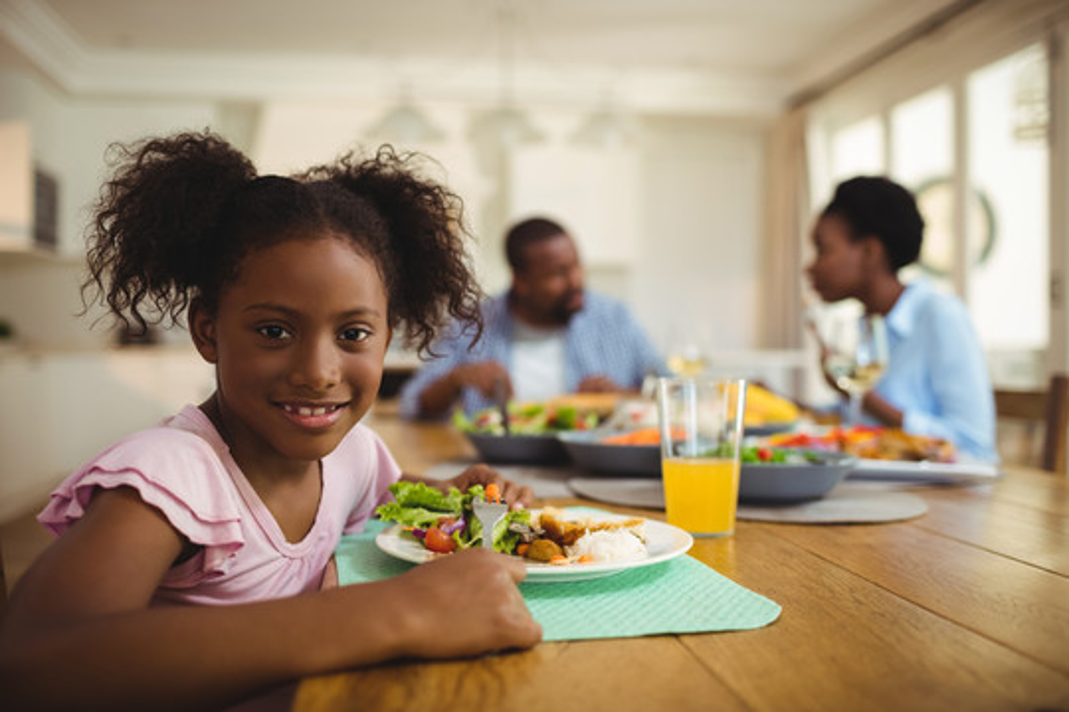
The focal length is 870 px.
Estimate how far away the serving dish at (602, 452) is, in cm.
145.4
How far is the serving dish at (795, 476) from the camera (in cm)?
118.8
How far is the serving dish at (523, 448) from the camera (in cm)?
164.1
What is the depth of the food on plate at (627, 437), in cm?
146.5
